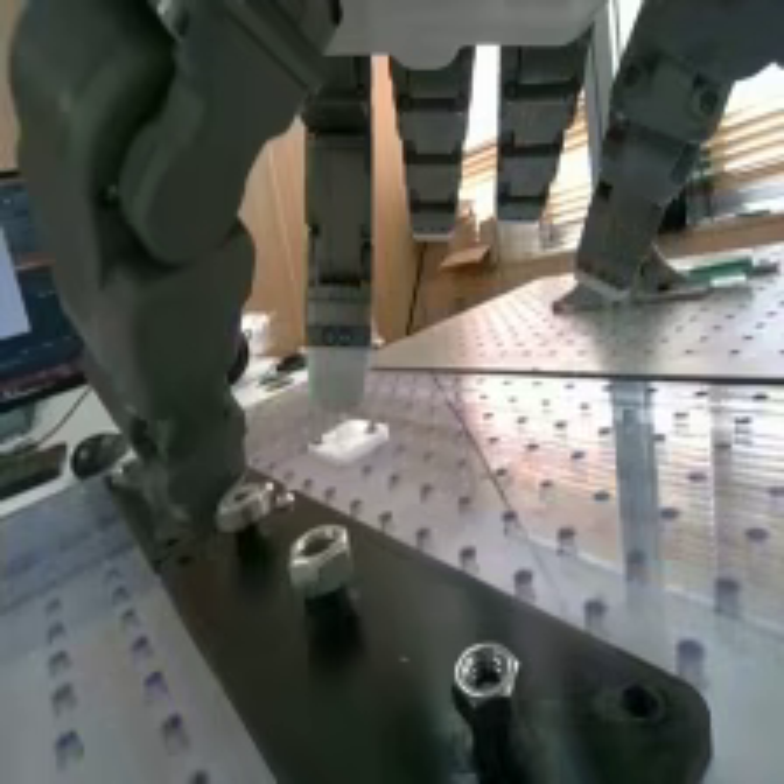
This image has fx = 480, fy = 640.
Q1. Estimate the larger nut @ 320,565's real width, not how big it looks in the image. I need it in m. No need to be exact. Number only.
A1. 0.02

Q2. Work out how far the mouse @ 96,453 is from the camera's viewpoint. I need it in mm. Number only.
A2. 687

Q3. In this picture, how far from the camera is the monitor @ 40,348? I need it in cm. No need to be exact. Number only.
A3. 89

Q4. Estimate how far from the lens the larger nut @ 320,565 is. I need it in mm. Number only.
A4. 142

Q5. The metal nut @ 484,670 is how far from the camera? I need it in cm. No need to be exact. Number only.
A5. 10

